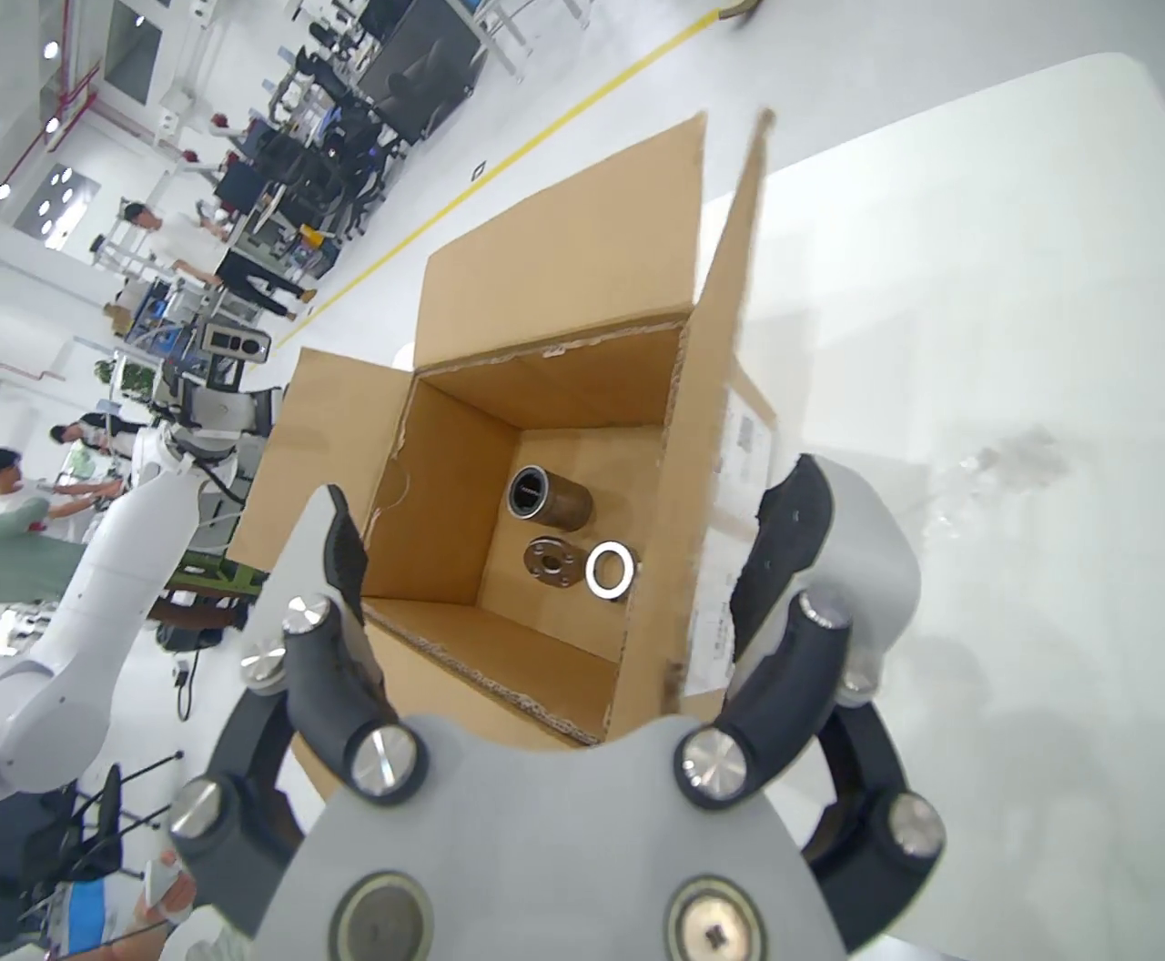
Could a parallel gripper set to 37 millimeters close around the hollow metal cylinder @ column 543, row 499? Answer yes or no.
no
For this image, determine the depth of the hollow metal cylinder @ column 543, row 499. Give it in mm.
388 millimeters
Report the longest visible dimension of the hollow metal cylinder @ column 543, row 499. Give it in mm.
85 millimeters
